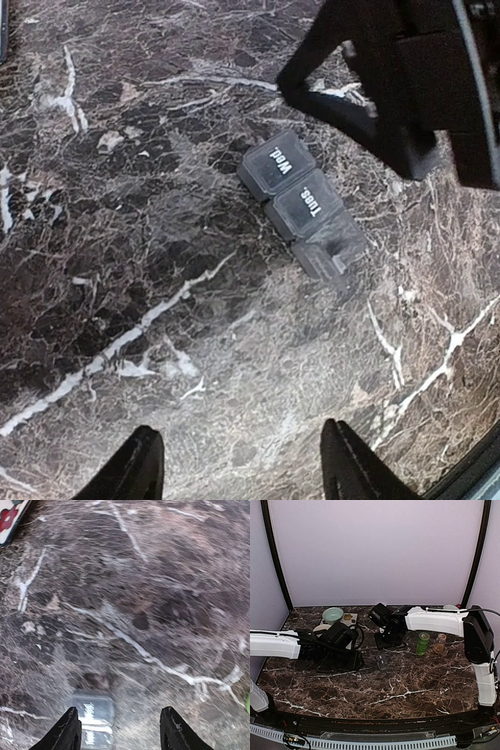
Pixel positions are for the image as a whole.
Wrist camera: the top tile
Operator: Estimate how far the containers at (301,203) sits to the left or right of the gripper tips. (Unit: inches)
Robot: right: 1.3
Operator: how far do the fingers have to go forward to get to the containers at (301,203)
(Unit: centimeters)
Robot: 12.8
